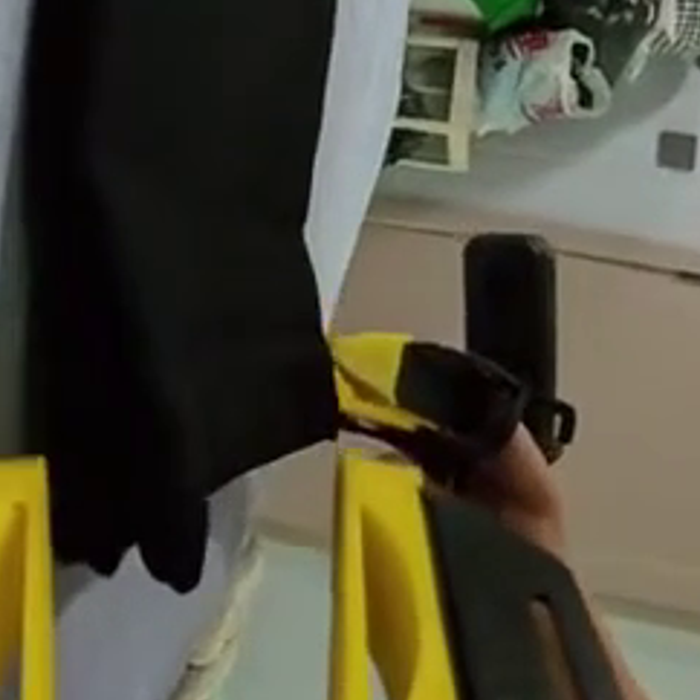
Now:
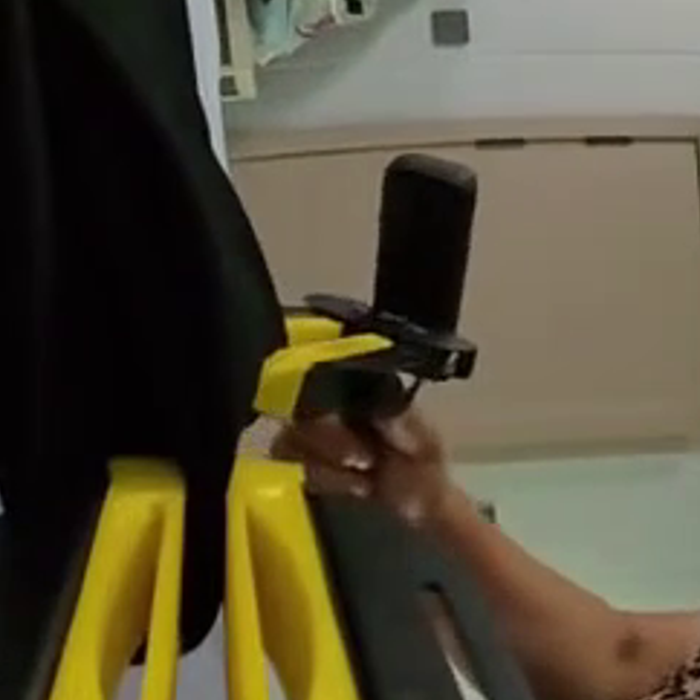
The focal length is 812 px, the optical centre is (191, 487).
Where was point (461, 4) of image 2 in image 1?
[693, 129]
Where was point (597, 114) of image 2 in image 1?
out of view
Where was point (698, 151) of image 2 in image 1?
out of view
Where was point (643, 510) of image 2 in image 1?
out of view
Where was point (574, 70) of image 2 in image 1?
out of view
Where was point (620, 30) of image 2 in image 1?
out of view
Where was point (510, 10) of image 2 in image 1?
out of view
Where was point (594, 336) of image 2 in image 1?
out of view
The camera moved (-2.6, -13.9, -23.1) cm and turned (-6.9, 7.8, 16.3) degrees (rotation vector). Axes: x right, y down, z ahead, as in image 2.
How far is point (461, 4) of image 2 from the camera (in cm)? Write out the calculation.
Match in image 1: (693, 129)
Lens distortion: too large to triangulate
Depth ~ 252.7 cm
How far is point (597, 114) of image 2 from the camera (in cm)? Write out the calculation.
Match in image 1: out of view, so can't triangulate
Depth ~ 255.0 cm
